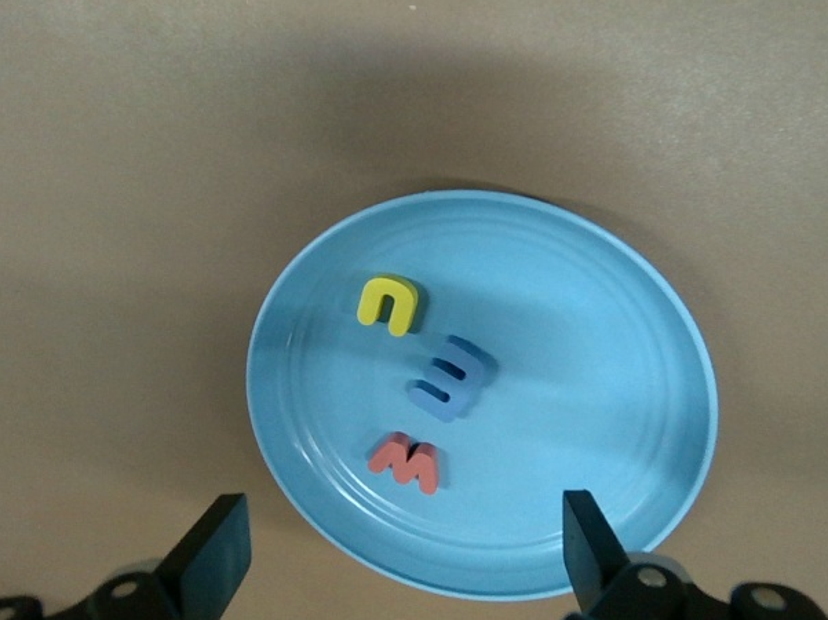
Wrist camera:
Operator: Left or right: which way must the jaws travel to line up with the red foam letter located at 391,455? Answer in a sentence.
Robot: From the hand's current position, the red foam letter located at 391,455 is to the left.
Operator: The blue plate located at 597,400 - right of the hand or not?
Robot: Yep.
Operator: The blue plate located at 597,400: does the gripper go up or down in its camera picture to point straight at it? Answer in a sentence.
Robot: Going by the hand-eye camera, the hand must shift toward the blue plate located at 597,400 up.
Operator: Going 6.8 in along the direction the fingers point: short of the red foam letter located at 391,455 still?
Robot: Nope.
Operator: How far to go forward till I'm level with the blue plate located at 597,400? [inches] Answer in a sentence.
Robot: Moving straight along its axis, the tool tip reaches the level of the blue plate located at 597,400 after 2.7 in.
